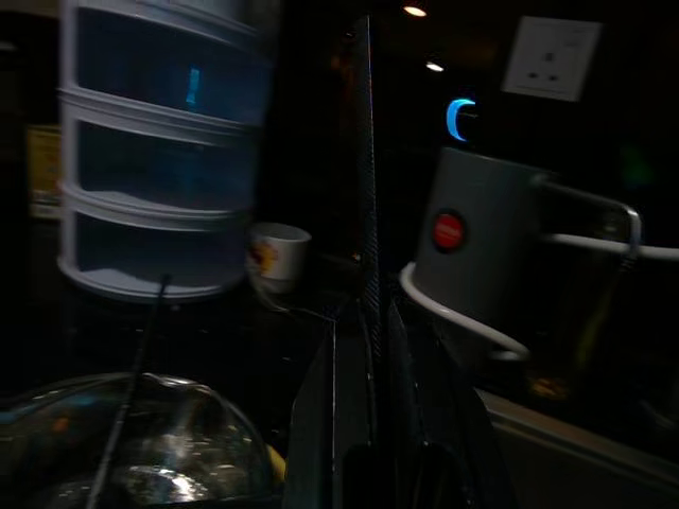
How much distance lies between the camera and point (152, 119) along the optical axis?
447 millimetres

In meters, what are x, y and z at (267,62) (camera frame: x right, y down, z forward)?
(-0.088, -0.219, 0.523)

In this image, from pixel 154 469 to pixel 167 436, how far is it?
0.017 meters

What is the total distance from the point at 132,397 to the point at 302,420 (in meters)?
0.219

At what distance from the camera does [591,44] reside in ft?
1.505

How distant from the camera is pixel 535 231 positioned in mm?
428

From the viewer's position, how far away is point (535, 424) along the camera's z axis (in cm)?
45.5

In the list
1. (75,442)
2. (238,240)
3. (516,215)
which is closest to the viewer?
(75,442)

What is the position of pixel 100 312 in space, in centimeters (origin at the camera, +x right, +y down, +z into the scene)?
(-26.9, 7.7, 48.2)

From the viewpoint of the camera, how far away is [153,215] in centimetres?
47.6

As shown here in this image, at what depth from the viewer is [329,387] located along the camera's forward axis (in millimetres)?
75

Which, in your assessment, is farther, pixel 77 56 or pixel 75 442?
pixel 77 56

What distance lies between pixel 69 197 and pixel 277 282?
0.854 ft

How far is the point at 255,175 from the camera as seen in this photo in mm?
579

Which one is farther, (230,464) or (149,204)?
(149,204)

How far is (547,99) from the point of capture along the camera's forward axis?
486mm

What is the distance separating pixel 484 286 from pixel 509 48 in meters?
0.276

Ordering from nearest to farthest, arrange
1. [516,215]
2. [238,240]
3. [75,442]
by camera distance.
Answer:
[75,442], [516,215], [238,240]

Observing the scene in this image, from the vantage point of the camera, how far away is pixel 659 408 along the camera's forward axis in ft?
1.568

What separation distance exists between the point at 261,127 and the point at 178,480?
0.425 metres

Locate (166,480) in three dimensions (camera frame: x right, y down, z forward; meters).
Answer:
(-0.091, 0.124, 0.224)

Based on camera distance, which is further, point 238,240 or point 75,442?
point 238,240

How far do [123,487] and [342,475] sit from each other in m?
0.211
